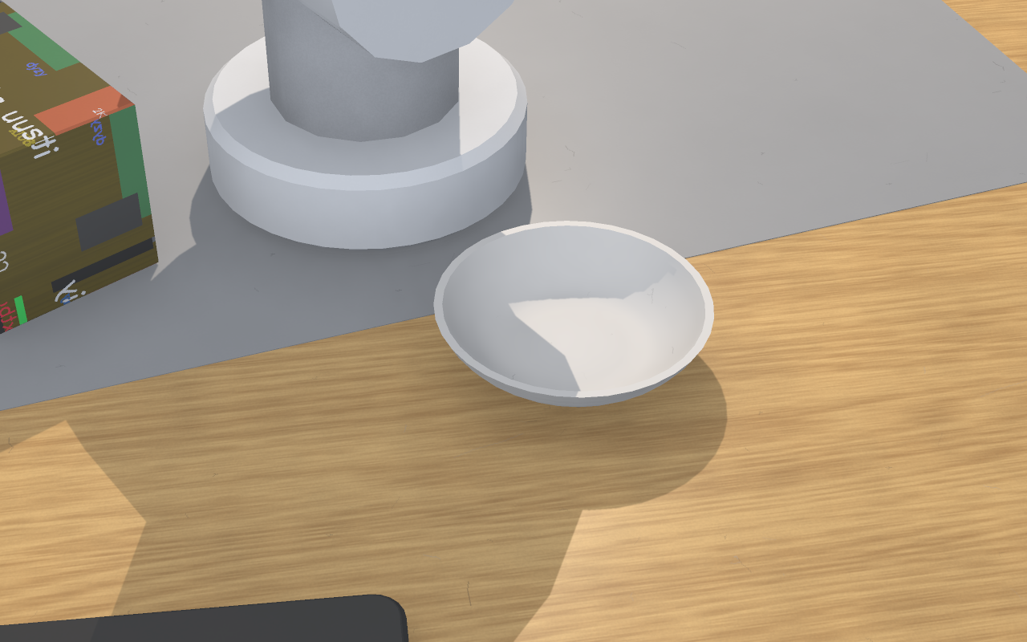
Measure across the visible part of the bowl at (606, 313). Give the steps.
True span ≈ 9.6 cm
Edge pixels: (435, 313), (713, 313)
Span in the image = 713 - 435 = 278 px
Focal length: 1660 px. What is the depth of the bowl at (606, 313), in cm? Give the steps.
Distance = focal length * true span / span in the image = 1660 * 9.6 / 278 = 57.3 cm
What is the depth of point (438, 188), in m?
0.622
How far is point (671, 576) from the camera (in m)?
0.511
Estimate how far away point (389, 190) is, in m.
0.614
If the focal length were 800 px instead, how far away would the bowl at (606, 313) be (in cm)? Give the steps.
Distance = focal length * true span / span in the image = 800 * 9.6 / 278 = 27.6 cm
